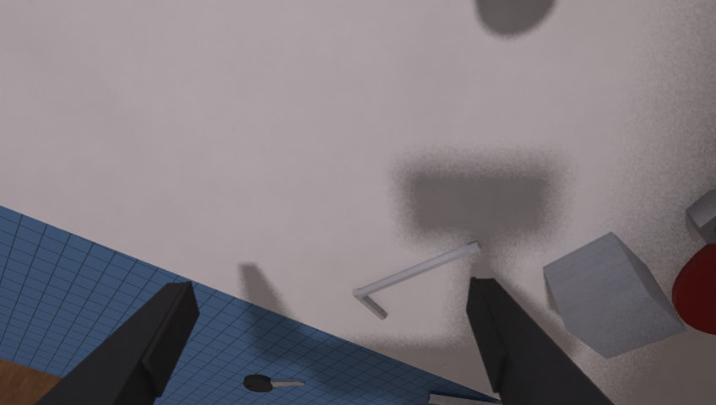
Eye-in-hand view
Taking depth into account, what's the distance between the hex key at pixel [409, 274] and pixel [612, 68]? Tell me briefly.
Approximately 11.2 cm.

Taking depth into account, what's the distance between the cube at pixel [610, 298] and pixel [80, 137]? Tell me briefly.
Approximately 20.9 cm.

Taking depth into account, what's the distance between pixel [196, 8] and pixel [583, 329]? Tell me briefly.
Approximately 17.9 cm.

Taking depth into account, what's the distance between pixel [561, 159] and pixel [201, 165]? Tell me briefly.
Approximately 13.5 cm.

In this picture, how far from the camera is the hex key at pixel [409, 274]? Tell me briefly.
19.0 cm.

